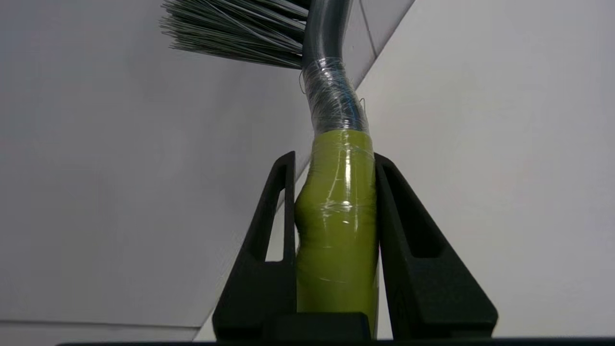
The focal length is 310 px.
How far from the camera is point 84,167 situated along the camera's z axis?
21.1 cm

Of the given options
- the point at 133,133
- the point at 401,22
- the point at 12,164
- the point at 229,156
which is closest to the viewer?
the point at 12,164

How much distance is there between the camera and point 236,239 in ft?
1.129

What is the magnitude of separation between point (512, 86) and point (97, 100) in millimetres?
390

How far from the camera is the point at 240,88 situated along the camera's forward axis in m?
0.282

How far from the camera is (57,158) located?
7.82 inches

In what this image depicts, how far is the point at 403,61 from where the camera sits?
0.417m

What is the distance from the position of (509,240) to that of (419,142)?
0.135 metres

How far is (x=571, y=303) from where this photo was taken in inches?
9.40

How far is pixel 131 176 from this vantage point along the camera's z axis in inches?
9.27

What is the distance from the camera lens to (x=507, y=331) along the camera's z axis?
247mm

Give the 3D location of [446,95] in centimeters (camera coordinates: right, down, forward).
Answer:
(15.9, -9.7, 36.6)

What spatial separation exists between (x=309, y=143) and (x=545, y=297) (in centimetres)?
27.3

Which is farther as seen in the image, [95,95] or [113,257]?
[113,257]

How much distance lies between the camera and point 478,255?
0.279 meters

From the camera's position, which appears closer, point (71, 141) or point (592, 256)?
point (71, 141)

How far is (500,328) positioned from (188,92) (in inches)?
12.43

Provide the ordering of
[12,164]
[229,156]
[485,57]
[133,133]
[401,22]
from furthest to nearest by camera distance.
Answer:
[401,22], [485,57], [229,156], [133,133], [12,164]

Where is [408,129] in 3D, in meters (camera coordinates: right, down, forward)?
(0.114, -0.057, 0.368)

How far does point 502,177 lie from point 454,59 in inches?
6.71

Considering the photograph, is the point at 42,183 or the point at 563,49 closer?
the point at 42,183

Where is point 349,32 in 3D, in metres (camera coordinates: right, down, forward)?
(0.045, -0.174, 0.372)

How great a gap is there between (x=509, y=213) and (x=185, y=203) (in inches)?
11.67
